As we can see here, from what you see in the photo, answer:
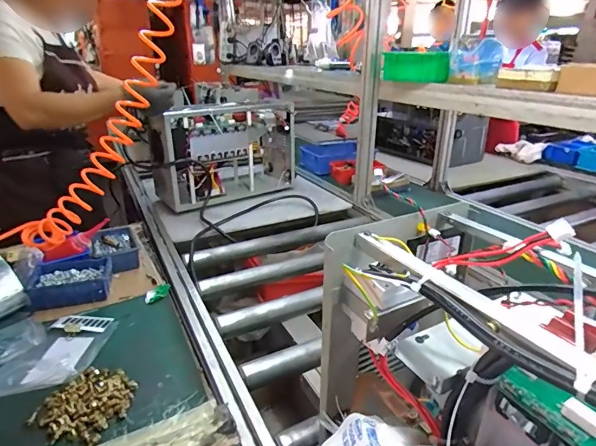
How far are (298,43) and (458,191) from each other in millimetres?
1530

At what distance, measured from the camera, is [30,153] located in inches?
45.13

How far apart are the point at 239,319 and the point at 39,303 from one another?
387 millimetres

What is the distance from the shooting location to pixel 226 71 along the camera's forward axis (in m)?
2.48

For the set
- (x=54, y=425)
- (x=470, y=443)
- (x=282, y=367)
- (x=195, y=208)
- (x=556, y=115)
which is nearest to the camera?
(x=470, y=443)

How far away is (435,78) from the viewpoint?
1.03 meters

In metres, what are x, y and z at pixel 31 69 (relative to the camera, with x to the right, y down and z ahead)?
(-0.734, -0.422, 1.102)

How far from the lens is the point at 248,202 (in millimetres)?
1399

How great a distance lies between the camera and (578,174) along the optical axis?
172.5 cm

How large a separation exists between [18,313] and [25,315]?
0.046ft

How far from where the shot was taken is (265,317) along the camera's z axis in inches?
32.62

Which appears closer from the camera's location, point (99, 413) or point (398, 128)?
point (99, 413)

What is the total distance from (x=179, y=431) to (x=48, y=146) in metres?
0.97

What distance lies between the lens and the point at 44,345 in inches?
26.89

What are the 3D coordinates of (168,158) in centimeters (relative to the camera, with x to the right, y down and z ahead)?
(-38.1, -18.9, 117.9)

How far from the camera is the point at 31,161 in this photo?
3.789 ft

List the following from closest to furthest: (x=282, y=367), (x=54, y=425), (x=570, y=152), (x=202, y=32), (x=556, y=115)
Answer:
(x=54, y=425) < (x=282, y=367) < (x=556, y=115) < (x=570, y=152) < (x=202, y=32)

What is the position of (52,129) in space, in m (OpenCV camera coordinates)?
(-0.658, -0.252, 1.073)

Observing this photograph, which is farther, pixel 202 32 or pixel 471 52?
pixel 202 32

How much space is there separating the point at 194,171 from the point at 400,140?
1.20 metres

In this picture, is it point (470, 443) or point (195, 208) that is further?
point (195, 208)

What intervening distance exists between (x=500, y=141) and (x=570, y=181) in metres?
0.41

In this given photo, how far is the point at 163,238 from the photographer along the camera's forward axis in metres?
1.16
